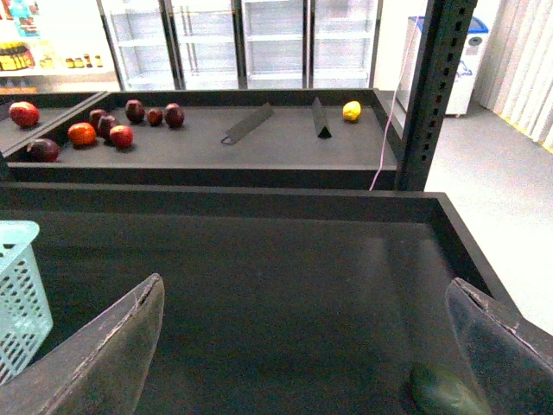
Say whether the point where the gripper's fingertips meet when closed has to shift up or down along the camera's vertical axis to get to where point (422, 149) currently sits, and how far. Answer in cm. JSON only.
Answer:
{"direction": "up", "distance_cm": 15.3}

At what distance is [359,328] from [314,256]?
0.184 meters

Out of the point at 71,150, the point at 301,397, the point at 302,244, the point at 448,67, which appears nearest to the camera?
the point at 301,397

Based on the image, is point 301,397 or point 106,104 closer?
point 301,397

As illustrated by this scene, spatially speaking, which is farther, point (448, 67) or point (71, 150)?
point (71, 150)

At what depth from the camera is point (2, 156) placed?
0.904m

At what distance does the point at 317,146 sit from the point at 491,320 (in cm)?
109.3

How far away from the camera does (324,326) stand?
560 millimetres

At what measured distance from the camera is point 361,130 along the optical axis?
4.090 feet

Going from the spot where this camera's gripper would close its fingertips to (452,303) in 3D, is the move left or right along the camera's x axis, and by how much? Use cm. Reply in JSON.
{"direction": "right", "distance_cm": 4.3}

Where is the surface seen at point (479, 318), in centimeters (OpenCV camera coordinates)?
(5.1, 2.7, 8.5)

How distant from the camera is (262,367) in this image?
1.651 ft

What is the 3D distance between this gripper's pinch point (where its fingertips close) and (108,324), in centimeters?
5.2

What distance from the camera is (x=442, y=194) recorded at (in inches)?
29.66

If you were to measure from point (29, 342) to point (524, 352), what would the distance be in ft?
1.982

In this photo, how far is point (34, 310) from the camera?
1.570 ft

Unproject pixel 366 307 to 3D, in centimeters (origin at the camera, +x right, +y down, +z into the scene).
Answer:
(15.5, 16.4, 59.0)

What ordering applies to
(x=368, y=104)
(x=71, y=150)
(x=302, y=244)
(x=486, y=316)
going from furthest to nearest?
(x=368, y=104) > (x=71, y=150) > (x=302, y=244) > (x=486, y=316)

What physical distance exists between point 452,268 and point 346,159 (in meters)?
0.500

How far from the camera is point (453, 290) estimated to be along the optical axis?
0.326 feet

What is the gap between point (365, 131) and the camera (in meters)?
1.238

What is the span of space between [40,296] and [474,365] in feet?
1.775

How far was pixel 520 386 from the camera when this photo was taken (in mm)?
74

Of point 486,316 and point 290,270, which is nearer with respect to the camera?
point 486,316

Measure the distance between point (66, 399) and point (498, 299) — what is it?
584 mm

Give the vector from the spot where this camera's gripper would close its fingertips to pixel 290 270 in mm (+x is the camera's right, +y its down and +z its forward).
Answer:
(19, 91, 568)

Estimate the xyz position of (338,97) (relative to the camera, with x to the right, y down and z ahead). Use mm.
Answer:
(263, -490, 1471)
